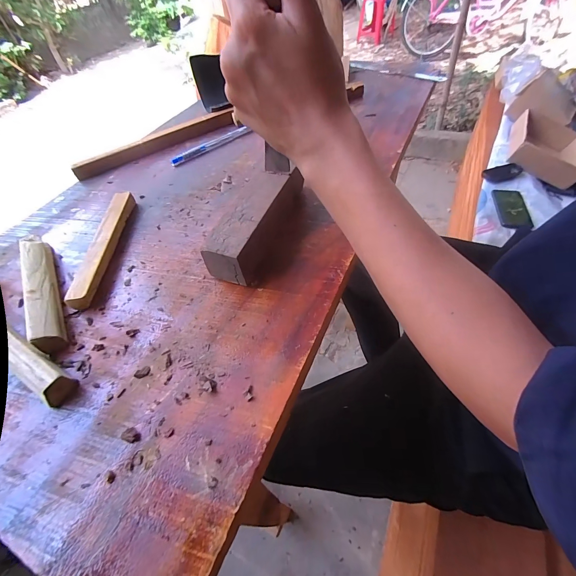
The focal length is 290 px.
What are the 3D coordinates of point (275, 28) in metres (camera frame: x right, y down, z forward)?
(-0.008, -0.164, 0.183)

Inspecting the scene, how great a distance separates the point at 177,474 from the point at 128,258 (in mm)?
205

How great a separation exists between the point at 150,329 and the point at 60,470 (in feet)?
0.332

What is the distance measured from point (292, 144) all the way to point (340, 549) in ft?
3.422

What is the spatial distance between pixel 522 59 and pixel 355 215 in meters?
1.710

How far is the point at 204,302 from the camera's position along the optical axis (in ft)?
0.807

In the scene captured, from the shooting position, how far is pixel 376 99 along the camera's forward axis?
47.7cm

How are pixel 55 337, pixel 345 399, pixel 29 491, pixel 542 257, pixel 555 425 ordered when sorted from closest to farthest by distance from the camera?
pixel 555 425
pixel 29 491
pixel 55 337
pixel 542 257
pixel 345 399

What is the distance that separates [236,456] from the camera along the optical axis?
173 millimetres

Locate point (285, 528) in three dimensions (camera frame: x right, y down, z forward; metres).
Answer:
(-0.006, 0.698, 0.838)

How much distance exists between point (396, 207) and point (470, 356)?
0.108m

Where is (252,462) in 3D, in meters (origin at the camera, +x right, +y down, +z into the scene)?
(-0.021, 0.103, 0.170)

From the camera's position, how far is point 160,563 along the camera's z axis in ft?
0.480

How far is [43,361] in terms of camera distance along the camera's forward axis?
0.682ft

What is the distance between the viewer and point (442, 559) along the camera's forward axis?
16.72 inches

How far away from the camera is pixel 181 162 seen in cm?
39.8

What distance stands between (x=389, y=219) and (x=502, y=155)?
45.79 inches

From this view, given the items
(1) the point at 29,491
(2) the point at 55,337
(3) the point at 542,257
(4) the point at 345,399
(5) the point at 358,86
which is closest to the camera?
(1) the point at 29,491

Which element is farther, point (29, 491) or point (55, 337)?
point (55, 337)

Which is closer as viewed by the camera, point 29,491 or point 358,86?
point 29,491

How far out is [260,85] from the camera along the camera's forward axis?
0.657 ft

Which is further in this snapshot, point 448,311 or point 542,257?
point 542,257

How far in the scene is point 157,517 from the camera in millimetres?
158
